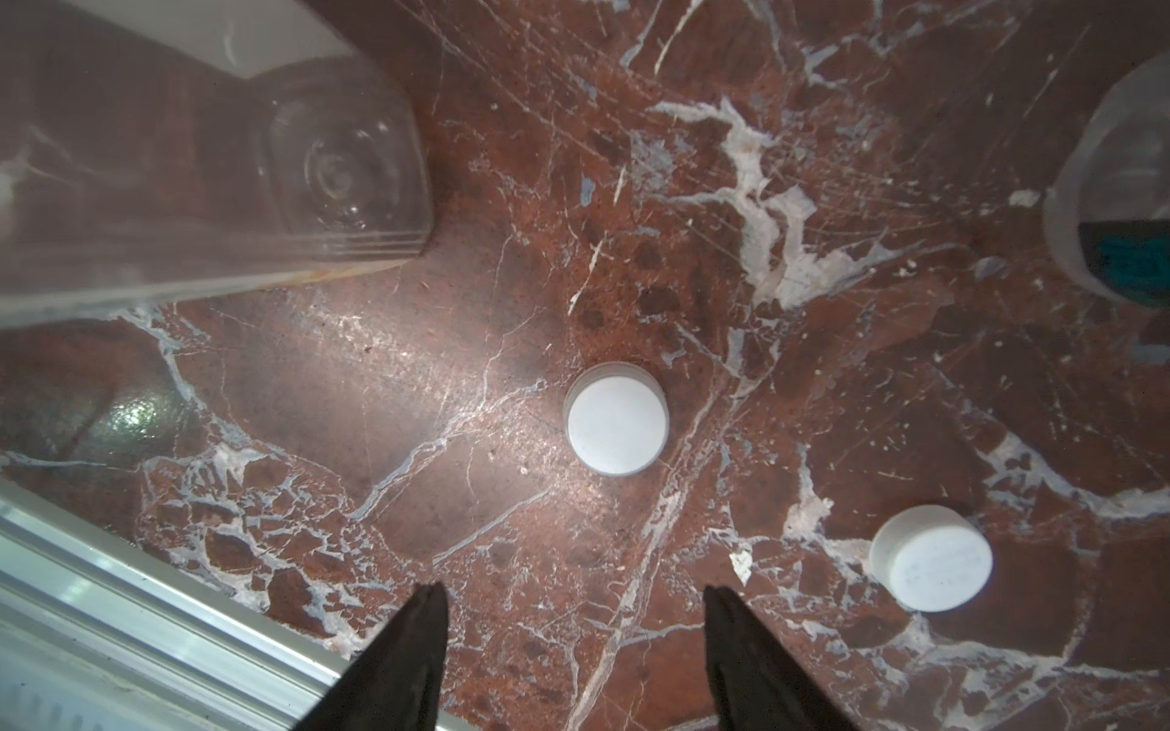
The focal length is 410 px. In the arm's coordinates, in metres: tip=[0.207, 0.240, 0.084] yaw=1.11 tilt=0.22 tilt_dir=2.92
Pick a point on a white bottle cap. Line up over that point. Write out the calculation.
White bottle cap: pixel (615, 404)
Where the gripper would land: (583, 464)
Offset right in the image: about 0.012 m
Offset up in the image: about 0.023 m
Image right, in the arm's axes = (cos(yaw), sin(yaw)) = (cos(1.11), sin(1.11)) = (0.445, 0.896)
Image up, in the arm's axes = (-sin(yaw), cos(yaw)) = (-0.896, 0.445)
Move = offset right * image right + offset up * image up = 0.012 * (0.445, 0.896) + 0.023 * (-0.896, 0.445) = (-0.015, 0.021) m
Target = tip + move = (0.207, 0.240) + (-0.015, 0.021) = (0.192, 0.261) m
Length of the move = sqrt((-0.015)^2 + 0.021^2) = 0.026 m
Already lined up (within 0.02 m)? 0.026 >= 0.02, so no
